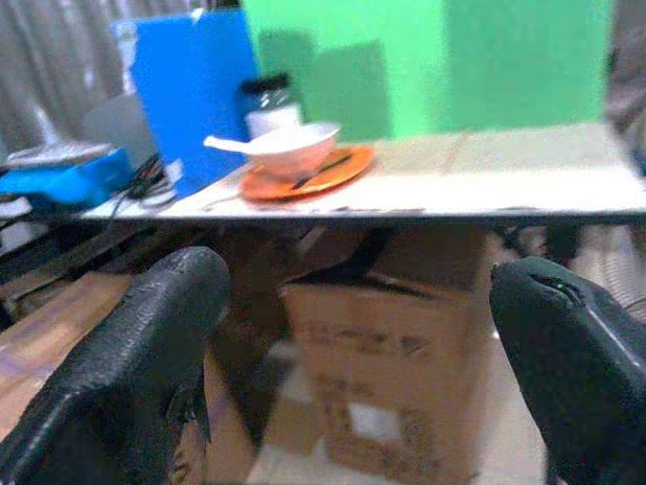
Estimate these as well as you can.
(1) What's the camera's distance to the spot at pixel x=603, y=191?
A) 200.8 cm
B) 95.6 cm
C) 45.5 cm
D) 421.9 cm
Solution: C
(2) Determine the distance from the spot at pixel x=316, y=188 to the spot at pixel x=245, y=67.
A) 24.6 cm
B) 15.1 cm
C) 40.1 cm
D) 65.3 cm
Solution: C
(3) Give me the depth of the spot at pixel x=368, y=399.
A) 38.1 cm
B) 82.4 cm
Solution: B
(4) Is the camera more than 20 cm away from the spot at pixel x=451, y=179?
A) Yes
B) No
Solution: A
